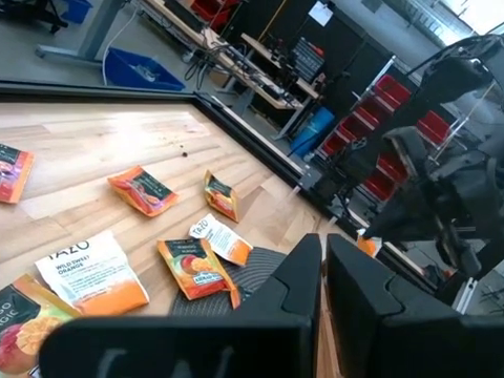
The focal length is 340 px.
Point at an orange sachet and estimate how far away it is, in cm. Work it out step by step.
Location: (142, 190)
Opposite edges: (121, 174), (165, 209)
Apparent size = √((165 − 121)² + (209 − 174)²) = 56 px
True size ≈ 6.5 cm
Distance from the camera = focal length × true size / apparent size = 340 × 6.5 / 56 = 39.5 cm
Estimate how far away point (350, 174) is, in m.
0.743
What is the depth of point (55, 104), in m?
0.426
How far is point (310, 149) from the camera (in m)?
4.876
